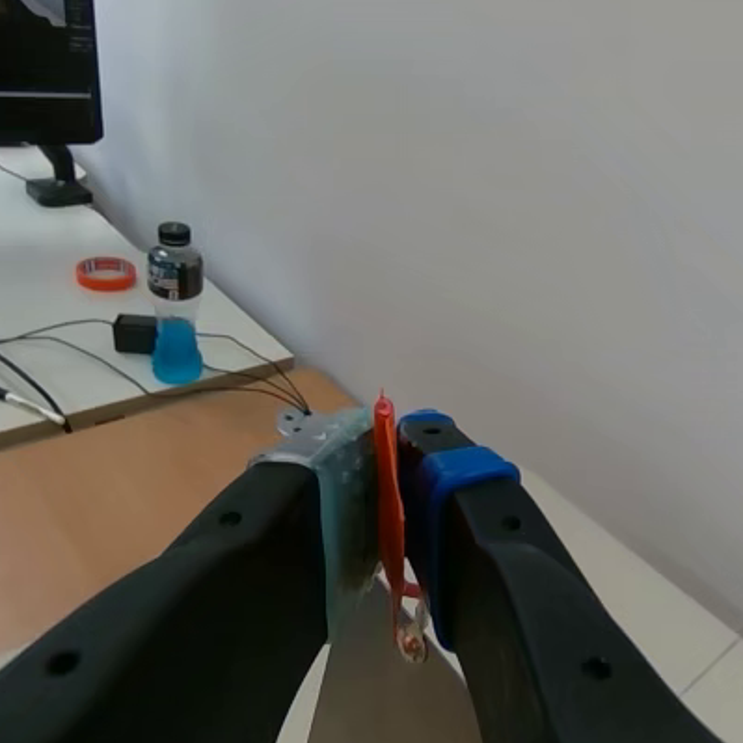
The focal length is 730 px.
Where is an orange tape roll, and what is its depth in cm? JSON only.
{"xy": [105, 274], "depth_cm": 119.6}
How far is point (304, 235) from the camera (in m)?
1.048
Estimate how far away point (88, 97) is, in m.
1.194
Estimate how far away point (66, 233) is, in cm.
130.0
